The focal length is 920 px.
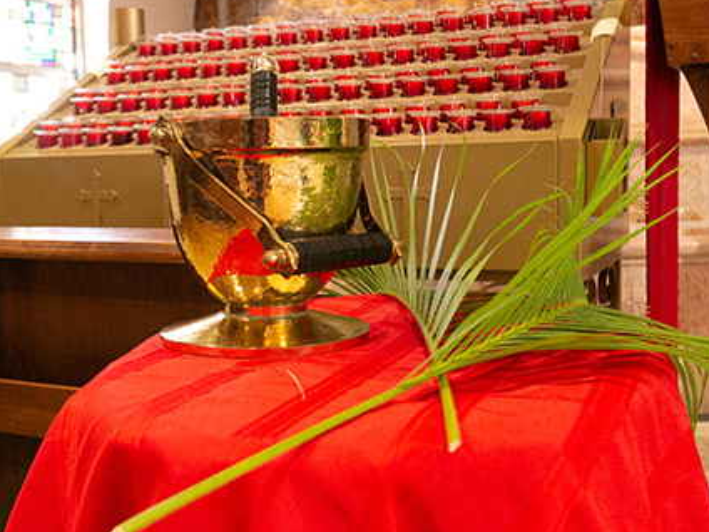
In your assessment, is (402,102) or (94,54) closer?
(402,102)

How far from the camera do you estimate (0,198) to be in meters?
4.07

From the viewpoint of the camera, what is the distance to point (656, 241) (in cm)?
190

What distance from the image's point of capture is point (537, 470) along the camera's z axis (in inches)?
23.4

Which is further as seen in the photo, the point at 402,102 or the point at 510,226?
the point at 402,102

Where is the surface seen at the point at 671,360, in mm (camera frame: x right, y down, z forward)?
(280, 83, 833)

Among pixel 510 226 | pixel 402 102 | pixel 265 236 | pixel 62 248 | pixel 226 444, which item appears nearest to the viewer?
pixel 226 444

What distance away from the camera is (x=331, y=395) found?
715 mm

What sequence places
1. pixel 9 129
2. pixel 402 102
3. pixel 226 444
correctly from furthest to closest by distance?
pixel 9 129 > pixel 402 102 > pixel 226 444

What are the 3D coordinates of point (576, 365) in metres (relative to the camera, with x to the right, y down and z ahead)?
(0.18, 0.08, 0.78)

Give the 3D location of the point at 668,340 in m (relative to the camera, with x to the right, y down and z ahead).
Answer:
(0.26, 0.06, 0.78)

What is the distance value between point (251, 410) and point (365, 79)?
11.5 feet

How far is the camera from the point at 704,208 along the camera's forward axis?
4.11m

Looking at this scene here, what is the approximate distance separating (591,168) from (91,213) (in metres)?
2.10

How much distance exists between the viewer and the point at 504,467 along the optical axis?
1.97 ft

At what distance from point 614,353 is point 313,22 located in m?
4.12

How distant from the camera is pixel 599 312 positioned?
0.86 metres

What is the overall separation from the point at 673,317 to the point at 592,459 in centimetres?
138

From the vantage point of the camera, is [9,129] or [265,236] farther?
[9,129]

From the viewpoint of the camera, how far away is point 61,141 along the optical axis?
4.15 metres

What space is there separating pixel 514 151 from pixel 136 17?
285 centimetres

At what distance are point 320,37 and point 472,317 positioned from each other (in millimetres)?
4037

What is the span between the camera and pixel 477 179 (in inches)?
129
